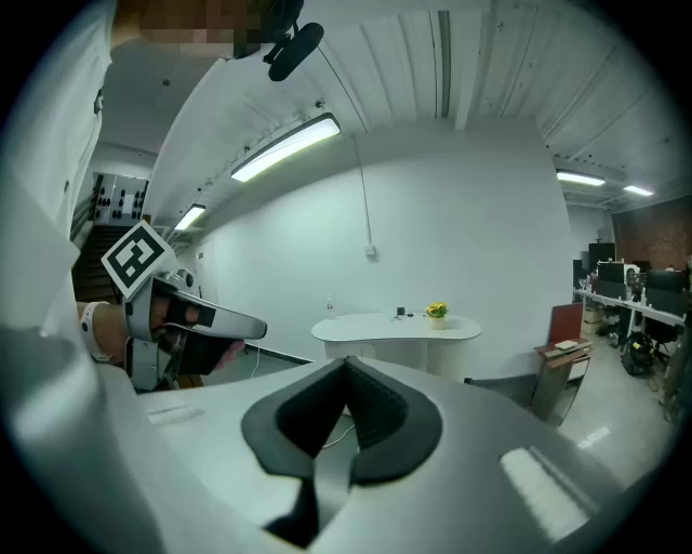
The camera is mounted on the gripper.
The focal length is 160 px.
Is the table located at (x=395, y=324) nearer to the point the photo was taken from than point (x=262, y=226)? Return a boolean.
True
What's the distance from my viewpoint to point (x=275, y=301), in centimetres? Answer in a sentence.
The range from the camera to point (x=275, y=301) is 200.0 cm.
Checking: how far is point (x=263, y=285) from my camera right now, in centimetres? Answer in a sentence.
The z-distance from the camera to point (x=263, y=285) is 209.4 cm.
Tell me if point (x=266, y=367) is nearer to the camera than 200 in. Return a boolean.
True
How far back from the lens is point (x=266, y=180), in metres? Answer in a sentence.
The estimated depth of point (x=266, y=180) from the camera is 2.008 m.
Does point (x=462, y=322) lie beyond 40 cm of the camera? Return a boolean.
True
